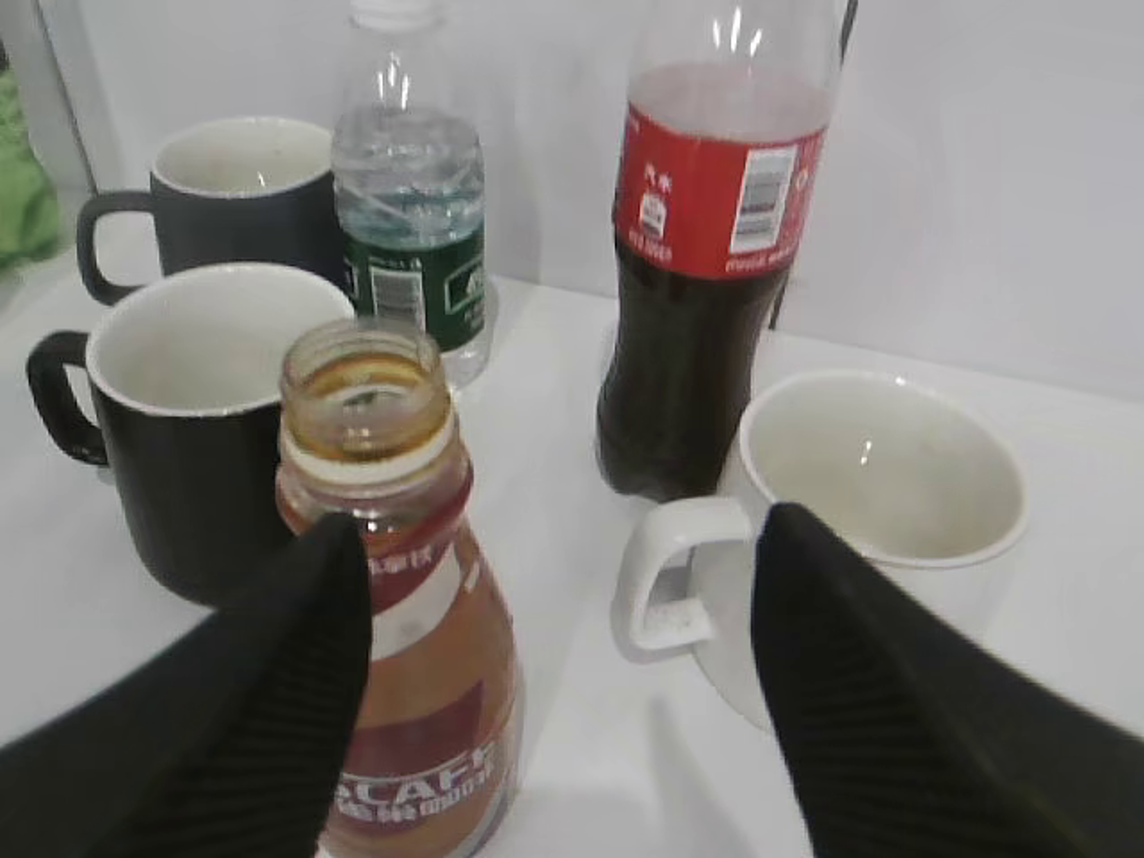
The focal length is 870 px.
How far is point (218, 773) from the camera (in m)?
0.073
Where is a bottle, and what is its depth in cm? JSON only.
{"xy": [733, 75], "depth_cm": 23.7}
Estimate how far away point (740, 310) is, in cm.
26.8
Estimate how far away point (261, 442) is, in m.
0.239
